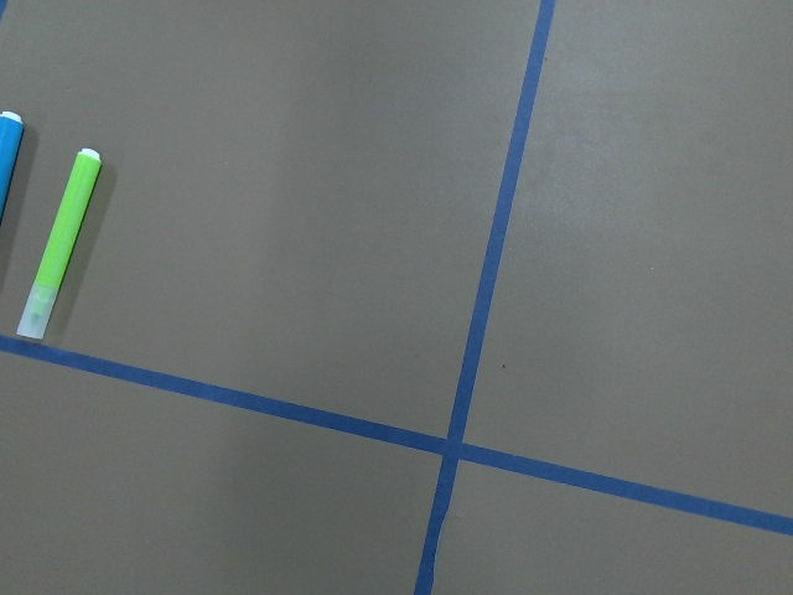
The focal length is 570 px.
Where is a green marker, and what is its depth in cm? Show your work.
Pixel: (78, 191)
Edge pixels: (29, 336), (92, 150)
Span in the image = √((92 − 29)² + (336 − 150)²) = 196 px
Real span ≈ 13.2 cm
Distance from the camera = focal length × real span ÷ span in the image = 570 × 13.2 ÷ 196 = 38.4 cm
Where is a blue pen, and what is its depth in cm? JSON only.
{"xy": [13, 127], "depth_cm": 39.8}
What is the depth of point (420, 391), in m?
0.365
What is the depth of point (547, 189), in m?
0.384
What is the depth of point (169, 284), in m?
0.385
